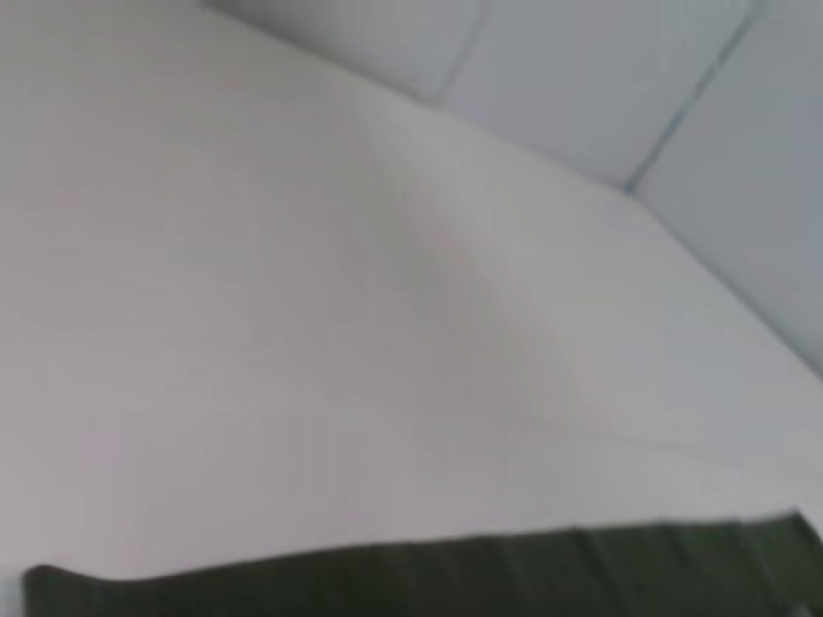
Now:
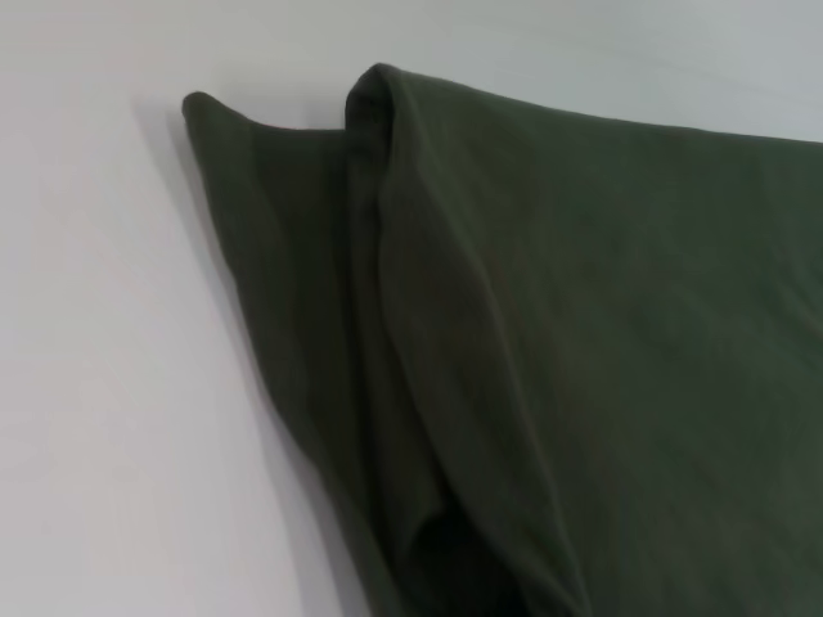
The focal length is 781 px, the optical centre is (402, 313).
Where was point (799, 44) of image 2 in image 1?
[663, 387]
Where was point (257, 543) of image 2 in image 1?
out of view
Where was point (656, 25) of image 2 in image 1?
[528, 380]
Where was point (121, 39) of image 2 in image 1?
out of view
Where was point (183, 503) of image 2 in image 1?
out of view
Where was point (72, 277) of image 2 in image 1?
out of view
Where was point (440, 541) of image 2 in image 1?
out of view
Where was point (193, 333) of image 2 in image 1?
out of view
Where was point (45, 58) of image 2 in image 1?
out of view
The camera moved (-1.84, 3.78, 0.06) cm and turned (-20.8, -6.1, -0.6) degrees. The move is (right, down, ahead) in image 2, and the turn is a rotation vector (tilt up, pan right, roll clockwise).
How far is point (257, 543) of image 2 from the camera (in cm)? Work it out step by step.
Same point in image 1: out of view, so can't triangulate
Estimated depth ~ 18.8 cm
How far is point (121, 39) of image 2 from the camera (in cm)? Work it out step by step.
Same point in image 1: out of view, so can't triangulate
Estimated depth ~ 26.3 cm
